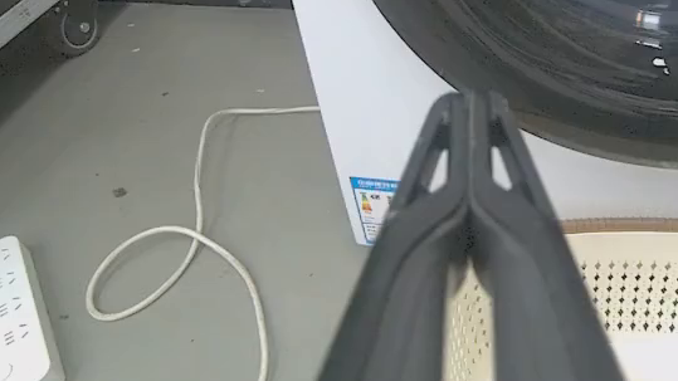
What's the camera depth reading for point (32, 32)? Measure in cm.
Approximately 125.0 cm
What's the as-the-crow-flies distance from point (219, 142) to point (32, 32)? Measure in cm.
Approximately 53.4 cm
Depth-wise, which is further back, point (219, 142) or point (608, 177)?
Point (219, 142)
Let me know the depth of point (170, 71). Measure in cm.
Approximately 114.3 cm
